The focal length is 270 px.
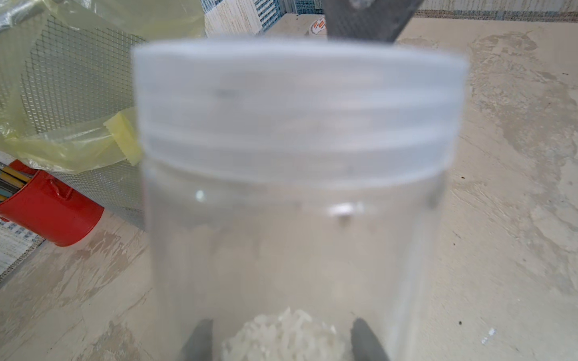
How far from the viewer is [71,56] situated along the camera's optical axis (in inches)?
6.86

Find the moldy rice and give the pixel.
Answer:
(283,354)

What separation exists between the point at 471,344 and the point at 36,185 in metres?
0.509

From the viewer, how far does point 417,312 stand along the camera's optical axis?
262 mm

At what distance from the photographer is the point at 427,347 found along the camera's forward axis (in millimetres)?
245

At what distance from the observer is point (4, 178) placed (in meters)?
0.353

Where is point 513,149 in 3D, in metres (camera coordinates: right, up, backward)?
(0.257, 0.034, -0.312)

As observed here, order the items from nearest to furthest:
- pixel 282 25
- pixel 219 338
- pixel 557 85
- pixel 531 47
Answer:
pixel 219 338, pixel 557 85, pixel 531 47, pixel 282 25

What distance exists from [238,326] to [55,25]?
205 millimetres

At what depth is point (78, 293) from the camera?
36.9cm

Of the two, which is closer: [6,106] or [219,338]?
[219,338]

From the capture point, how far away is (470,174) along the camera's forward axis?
0.310 metres

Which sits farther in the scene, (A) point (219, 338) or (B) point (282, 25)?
(B) point (282, 25)

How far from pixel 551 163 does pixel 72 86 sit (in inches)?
17.84

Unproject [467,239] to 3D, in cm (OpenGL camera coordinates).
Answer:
(17.7, -5.4, -27.8)

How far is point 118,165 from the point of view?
254 millimetres

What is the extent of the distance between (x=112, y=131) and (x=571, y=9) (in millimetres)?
667

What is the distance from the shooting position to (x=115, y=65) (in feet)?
0.649
